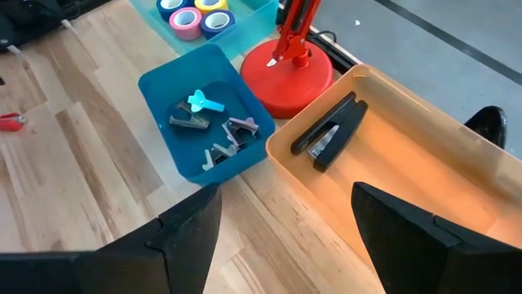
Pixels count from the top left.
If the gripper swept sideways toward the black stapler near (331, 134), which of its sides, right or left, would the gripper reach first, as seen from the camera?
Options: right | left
left
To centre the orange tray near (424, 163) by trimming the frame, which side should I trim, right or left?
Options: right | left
left
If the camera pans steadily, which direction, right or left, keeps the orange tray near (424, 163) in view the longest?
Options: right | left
right
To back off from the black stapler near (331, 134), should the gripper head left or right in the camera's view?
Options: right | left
left
